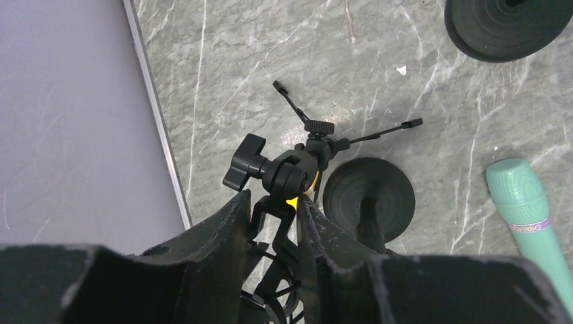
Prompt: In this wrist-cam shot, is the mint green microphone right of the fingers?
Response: Yes.

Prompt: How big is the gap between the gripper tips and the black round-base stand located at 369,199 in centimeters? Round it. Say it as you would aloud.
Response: Twenty-three centimetres.

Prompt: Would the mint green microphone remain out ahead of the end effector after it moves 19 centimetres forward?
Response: No.

